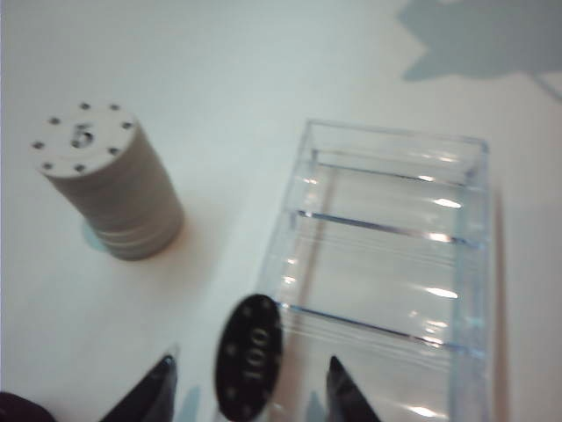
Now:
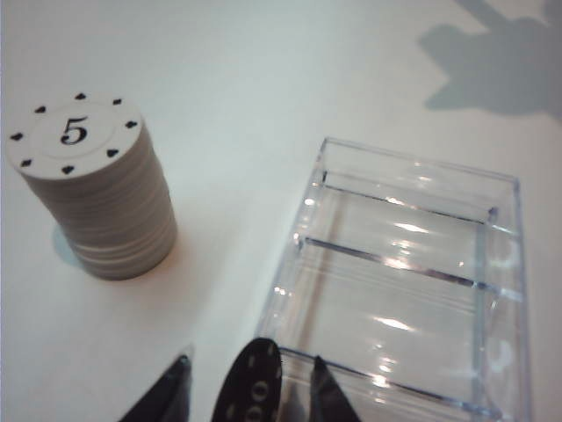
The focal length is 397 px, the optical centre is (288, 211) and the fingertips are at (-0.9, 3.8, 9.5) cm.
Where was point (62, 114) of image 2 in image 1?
[72, 123]
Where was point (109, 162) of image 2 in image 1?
[112, 159]
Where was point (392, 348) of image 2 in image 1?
[381, 299]
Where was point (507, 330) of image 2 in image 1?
[479, 277]
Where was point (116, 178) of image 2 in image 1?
[119, 173]
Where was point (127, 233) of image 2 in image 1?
[136, 219]
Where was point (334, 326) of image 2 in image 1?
[329, 286]
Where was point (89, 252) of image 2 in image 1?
[108, 237]
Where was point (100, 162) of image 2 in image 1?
[105, 160]
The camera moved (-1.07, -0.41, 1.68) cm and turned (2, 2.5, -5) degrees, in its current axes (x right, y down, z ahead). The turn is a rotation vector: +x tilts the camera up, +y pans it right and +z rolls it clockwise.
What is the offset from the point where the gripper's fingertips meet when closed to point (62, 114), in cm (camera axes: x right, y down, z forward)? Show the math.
In image 1: (72, 123)
Lens distortion: small
Without the rotation = (72, 123) rotated by (-2, -2.5, 5) degrees = (59, 116)
Shift in x = 59 − 62 = -3 px, too small to triangulate
Depth ≈ 12.2 cm
Right of the camera = (x − centre x) × depth / focal length = (62 − 288) × 12.2 / 397 = -6.9 cm
Down from the camera = (y − centre y) × depth / focal length = (114 − 211) × 12.2 / 397 = -3.0 cm
Offset = (right, down, depth) − fingertips = (-6.9, -3.0, 12.2) − (-0.9, 3.8, 9.5) = (-6.0, -6.8, 2.7) cm
Is that point where the fingertips would close? no
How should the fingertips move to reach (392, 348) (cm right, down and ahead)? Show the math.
In image 1: (381, 299)
Lens distortion: small
Without the rotation = (381, 299) rotated by (-2, -2.5, 5) degrees = (355, 320)
Shift in x = 355 − 392 = -37 px
Pixels from centre = 355 − 288 = 67 px
Depth = (focal length × move right − pixels from centre × move ahead) / shift = (397 × (-1.07) − 67 × 1.68) / (-37) = (-424.79 − 112.56) / (-37) = -537.35 / (-37) = 14.5 cm
Right of the camera = (x − centre x) × depth / focal length = (392 − 288) × 14.5 / 397 = 3.8 cm
Down from the camera = (y − centre y) × depth / focal length = (348 − 211) × 14.5 / 397 = 5.0 cm
Offset = (right, down, depth) − fingertips = (3.8, 5.0, 14.5) − (-0.9, 3.8, 9.5) = (4.7, 1.2, 5.0) cm
Is that point where the fingertips would close? no
